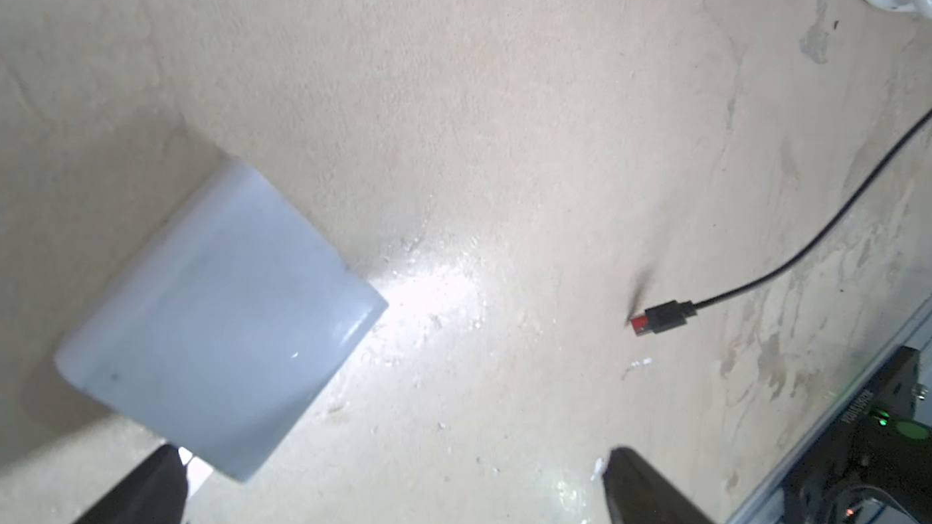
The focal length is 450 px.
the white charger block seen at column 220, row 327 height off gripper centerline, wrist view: 3 cm up
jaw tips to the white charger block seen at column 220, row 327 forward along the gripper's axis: 1 cm
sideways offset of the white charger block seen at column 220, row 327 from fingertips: 4 cm to the left
